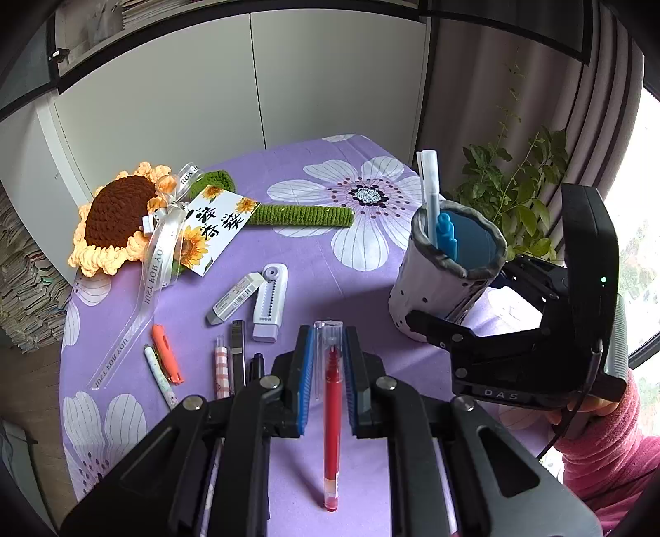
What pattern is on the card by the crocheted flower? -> The white card has printed yellow sunflowers and black writing on it.
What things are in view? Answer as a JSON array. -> ["crocheted sunflower", "card", "ribbon", "pens", "pen holder", "tablecloth", "potted plant", "curtain", "cabinet", "grippers", "stacked papers"]
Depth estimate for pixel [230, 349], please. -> 19.7 cm
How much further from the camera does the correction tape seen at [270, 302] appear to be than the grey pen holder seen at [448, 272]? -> 8.4 cm
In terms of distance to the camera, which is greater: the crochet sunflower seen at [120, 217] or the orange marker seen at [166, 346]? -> the crochet sunflower
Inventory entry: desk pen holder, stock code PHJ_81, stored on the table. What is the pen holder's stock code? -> The pen holder's stock code is PHJ_81.
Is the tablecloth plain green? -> No, the tablecloth is purple with large white flowers.
